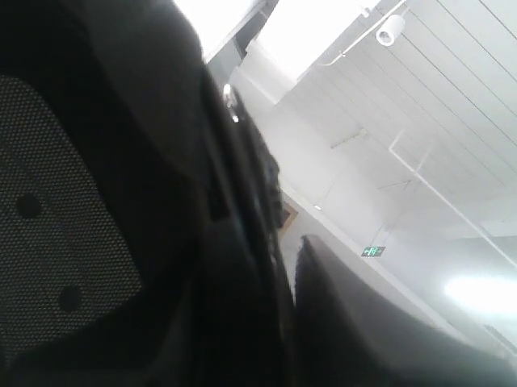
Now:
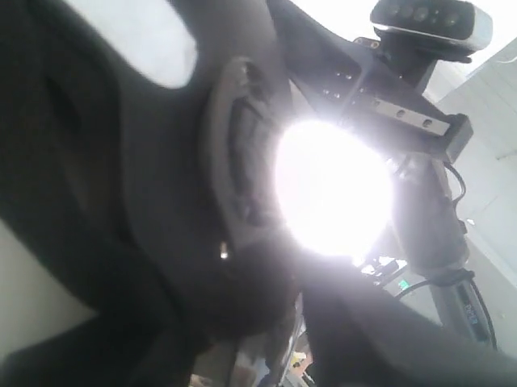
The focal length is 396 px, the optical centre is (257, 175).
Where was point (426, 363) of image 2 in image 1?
on the gripper
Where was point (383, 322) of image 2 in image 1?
on the gripper
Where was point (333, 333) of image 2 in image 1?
on the gripper
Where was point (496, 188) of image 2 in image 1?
[333, 175]
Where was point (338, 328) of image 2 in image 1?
on the gripper
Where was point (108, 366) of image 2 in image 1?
on the gripper
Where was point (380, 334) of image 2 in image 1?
on the gripper
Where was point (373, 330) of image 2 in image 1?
on the gripper
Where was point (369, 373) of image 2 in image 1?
on the gripper
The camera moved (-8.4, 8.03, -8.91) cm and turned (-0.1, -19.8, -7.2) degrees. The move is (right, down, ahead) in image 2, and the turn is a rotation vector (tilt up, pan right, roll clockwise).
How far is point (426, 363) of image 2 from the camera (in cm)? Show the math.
Same point in image 1: it moves with the camera, so can't triangulate
Estimated depth ≈ 5.5 cm
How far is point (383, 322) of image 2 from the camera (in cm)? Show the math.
Same point in image 1: it moves with the camera, so can't triangulate
Estimated depth ≈ 6.9 cm
